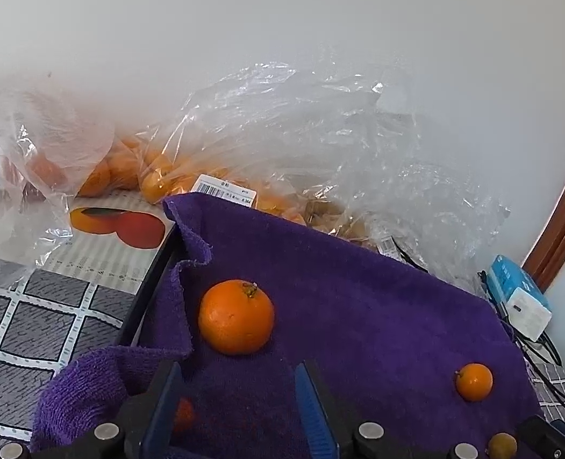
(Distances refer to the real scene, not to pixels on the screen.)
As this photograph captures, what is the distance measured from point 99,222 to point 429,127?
1.339 ft

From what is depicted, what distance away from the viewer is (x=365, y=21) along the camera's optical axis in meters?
0.33

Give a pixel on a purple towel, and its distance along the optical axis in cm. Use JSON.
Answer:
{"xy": [378, 298], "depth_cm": 28.6}

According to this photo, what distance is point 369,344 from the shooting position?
0.749ft

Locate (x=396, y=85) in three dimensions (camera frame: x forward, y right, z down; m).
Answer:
(0.375, 0.147, -0.186)

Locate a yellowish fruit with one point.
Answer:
(501, 447)

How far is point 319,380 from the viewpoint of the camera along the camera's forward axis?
0.317ft

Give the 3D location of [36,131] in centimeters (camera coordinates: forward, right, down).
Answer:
(20.2, -18.9, -8.8)

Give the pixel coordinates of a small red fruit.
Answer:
(184, 415)

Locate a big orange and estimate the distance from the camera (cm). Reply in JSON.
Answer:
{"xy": [236, 317], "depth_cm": 16.1}

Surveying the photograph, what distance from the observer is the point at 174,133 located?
0.992ft

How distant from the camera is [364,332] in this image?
9.41 inches

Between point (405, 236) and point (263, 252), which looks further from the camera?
point (405, 236)

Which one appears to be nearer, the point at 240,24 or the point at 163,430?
the point at 163,430

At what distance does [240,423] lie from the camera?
13.8cm

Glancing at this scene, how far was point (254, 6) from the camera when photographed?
310 millimetres

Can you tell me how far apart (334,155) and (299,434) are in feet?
0.96

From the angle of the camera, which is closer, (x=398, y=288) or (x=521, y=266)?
(x=398, y=288)

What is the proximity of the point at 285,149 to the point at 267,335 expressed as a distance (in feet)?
0.74

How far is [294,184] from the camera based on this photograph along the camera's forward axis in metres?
0.35

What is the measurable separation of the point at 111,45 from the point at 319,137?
10.22 inches
